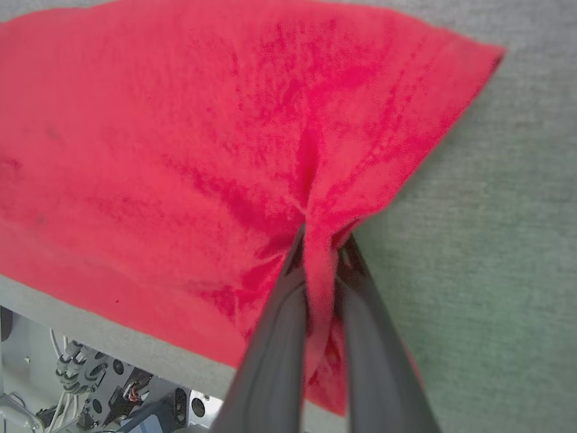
**Question:** Distance from the spot at (218,79) to the garment near (164,138)?
**Answer:** 1.3 in

**Question:** What's nearer the camera in this picture, the garment near (164,138) or the spot at (478,260)?
**Answer:** The spot at (478,260)

**Question:** What's the camera depth reading for the spot at (443,310)?
**Answer:** 3.6 in

**Question:** What distance is the spot at (225,150) from the camera at?
**Answer:** 4.2 in

**Question:** Work out how far the spot at (374,31) is from the camera's viewpoint.
**Answer:** 3.1 in

